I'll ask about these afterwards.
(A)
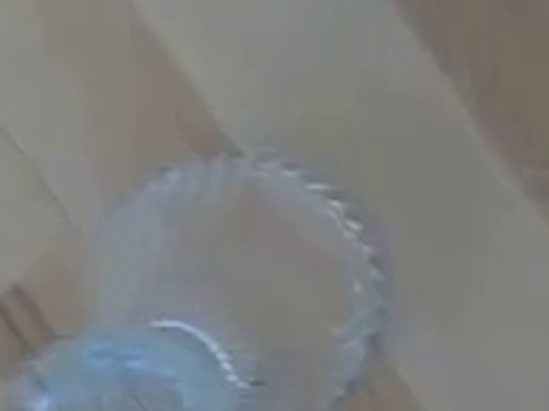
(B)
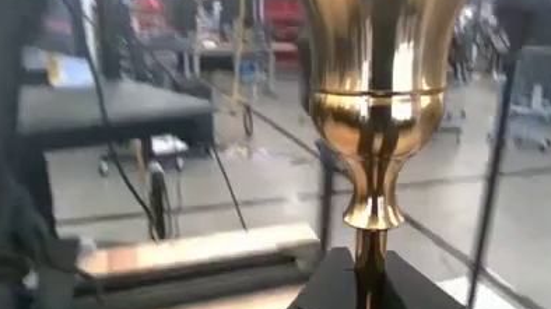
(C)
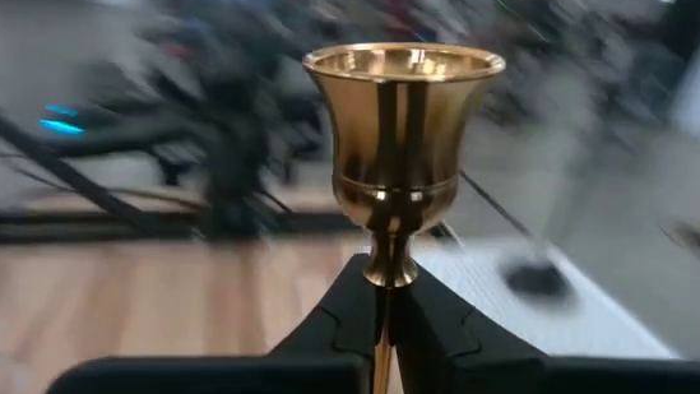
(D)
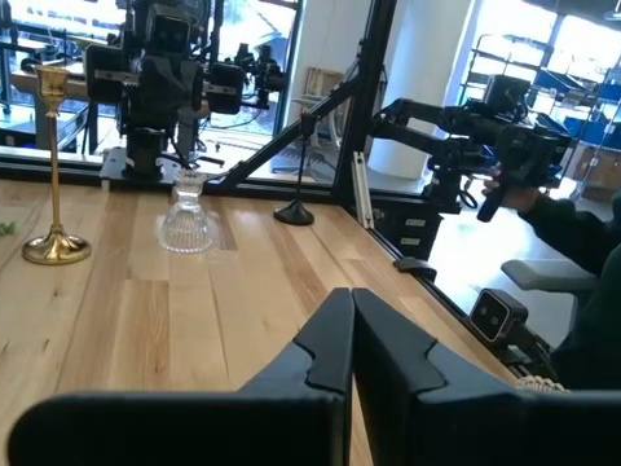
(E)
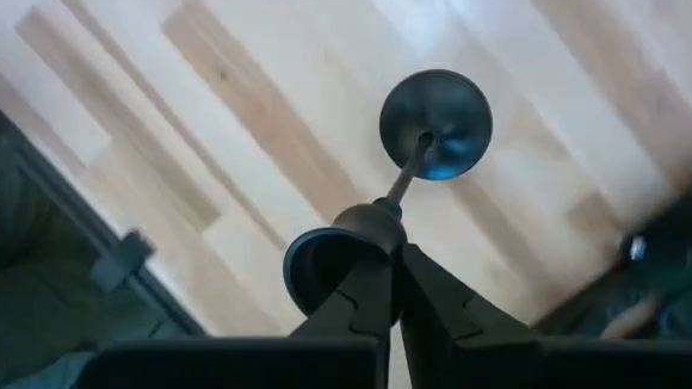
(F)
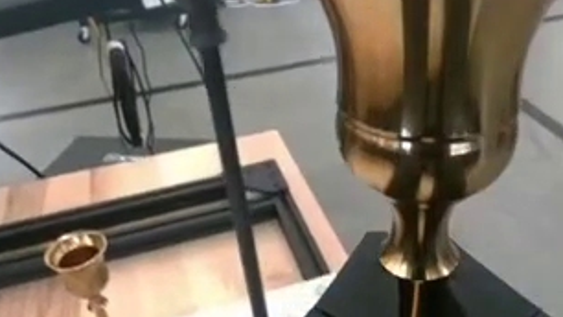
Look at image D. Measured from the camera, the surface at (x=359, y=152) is 789 mm away.
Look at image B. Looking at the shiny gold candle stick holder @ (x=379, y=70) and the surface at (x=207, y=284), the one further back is the surface at (x=207, y=284).
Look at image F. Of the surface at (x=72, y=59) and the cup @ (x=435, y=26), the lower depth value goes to the cup @ (x=435, y=26).
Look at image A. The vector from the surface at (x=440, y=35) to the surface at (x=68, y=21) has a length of 78 mm.
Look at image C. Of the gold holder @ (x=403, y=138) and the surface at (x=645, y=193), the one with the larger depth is the surface at (x=645, y=193).
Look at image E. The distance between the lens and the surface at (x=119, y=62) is 304 mm.
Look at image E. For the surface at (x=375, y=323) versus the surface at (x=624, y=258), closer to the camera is the surface at (x=375, y=323).
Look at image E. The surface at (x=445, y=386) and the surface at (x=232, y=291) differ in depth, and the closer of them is the surface at (x=445, y=386).
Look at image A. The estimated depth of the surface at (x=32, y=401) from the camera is 222 mm.
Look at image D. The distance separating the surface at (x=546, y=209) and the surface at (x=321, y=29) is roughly 3710 mm.
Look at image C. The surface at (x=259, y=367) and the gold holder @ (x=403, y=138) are 50 mm apart.
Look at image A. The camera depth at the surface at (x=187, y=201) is 207 mm.
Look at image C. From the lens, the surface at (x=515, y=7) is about 3998 mm away.
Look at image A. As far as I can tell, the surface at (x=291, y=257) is 205 mm from the camera.
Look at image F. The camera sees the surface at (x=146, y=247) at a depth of 588 mm.
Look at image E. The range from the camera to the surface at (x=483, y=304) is 68 mm.
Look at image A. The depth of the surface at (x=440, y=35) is 193 mm.
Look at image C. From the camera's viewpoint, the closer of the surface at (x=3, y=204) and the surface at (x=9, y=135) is the surface at (x=9, y=135).
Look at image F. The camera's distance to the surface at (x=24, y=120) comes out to 2690 mm.
